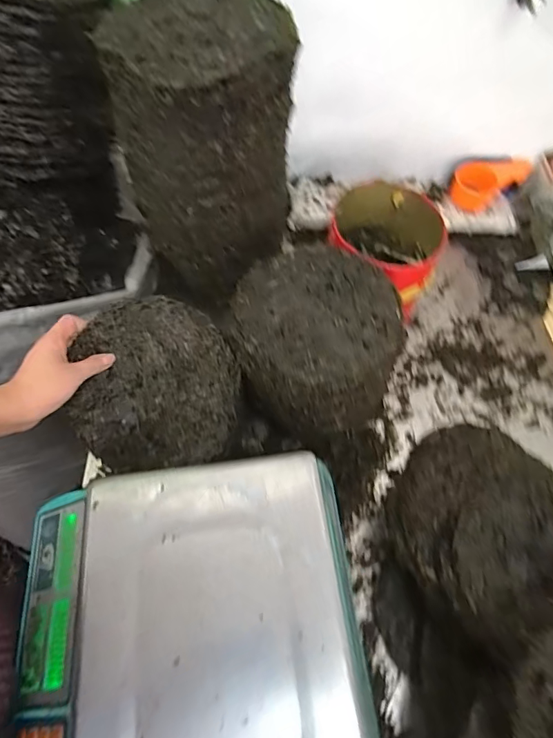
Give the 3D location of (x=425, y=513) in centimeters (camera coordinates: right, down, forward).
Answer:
(17.2, 16.8, 52.3)

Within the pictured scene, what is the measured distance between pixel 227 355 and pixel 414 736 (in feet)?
1.575

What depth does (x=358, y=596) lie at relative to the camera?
0.574 metres

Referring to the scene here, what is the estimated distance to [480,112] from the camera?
0.777 meters

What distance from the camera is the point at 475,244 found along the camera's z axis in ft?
2.900

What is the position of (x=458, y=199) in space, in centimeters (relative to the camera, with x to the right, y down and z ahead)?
(34.6, -32.2, 86.3)

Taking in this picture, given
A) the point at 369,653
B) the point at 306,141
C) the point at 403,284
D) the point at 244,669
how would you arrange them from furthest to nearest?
the point at 306,141
the point at 403,284
the point at 369,653
the point at 244,669

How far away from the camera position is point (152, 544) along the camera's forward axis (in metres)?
0.433

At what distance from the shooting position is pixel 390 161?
0.868m

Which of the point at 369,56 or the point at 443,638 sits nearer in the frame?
the point at 443,638

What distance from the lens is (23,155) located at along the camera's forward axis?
602mm

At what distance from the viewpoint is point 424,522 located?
1.703 ft

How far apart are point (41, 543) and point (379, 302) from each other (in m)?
0.469

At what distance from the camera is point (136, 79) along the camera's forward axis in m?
0.435

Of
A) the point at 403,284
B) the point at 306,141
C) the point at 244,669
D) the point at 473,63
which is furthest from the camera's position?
the point at 306,141

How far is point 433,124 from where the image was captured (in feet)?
2.653

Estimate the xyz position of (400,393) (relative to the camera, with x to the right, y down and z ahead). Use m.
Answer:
(0.196, 0.038, 0.715)

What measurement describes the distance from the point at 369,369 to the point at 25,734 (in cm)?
47.3

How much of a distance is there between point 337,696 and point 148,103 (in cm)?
56.4

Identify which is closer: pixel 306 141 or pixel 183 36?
pixel 183 36

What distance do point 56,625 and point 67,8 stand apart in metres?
0.692

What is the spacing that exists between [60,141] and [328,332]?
17.46 inches

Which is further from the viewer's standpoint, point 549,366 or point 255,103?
point 549,366
